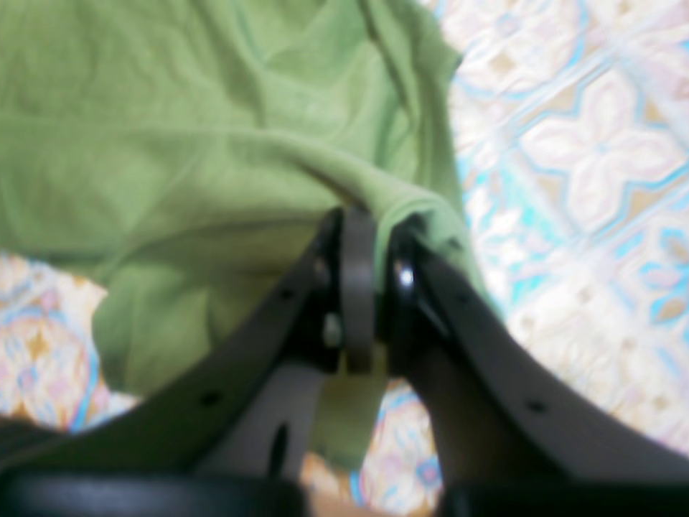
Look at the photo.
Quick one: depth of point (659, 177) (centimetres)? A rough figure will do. 20 cm.
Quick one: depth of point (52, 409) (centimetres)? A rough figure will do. 25 cm.
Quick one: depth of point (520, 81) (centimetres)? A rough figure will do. 22 cm.
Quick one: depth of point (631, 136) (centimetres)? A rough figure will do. 21 cm.
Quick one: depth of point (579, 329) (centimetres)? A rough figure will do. 21 cm.
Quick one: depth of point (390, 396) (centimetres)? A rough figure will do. 22 cm.
